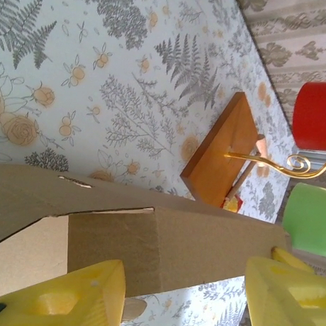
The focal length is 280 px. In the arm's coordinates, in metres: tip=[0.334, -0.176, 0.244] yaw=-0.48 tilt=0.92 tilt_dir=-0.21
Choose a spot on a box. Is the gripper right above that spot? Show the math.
Box: pixel (164, 244)
Going straight down, the gripper lands at: (112, 238)
Offset right in the image ≈ 0.024 m
Offset up in the image ≈ -0.011 m
Image right, in the arm's axes = (cos(yaw), sin(yaw)) = (cos(-0.48), sin(-0.48)) = (0.887, -0.462)
Image up, in the arm's axes = (-sin(yaw), cos(yaw)) = (0.462, 0.887)
Move = offset right · image right + offset up · image up = 0.024 · (0.887, -0.462) + (-0.011) · (0.462, 0.887) = (0.016, -0.021) m
Target = tip + move = (0.334, -0.176) + (0.016, -0.021) = (0.350, -0.197) m
Distance to move = √(0.016² + (-0.021)²) = 0.026 m
Lined up (within 0.02 m)? 0.026 ≥ 0.02, so no
